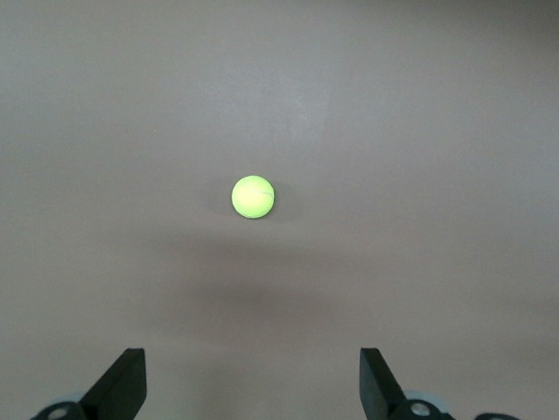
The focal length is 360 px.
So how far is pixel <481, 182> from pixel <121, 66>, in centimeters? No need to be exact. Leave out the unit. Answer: 61
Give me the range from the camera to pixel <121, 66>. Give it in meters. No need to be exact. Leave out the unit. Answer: 0.58
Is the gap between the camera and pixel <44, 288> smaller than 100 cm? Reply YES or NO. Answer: YES
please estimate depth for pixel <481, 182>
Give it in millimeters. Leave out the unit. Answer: 597
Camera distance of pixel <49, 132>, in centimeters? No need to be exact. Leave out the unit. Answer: 59
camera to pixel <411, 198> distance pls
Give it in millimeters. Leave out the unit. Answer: 602
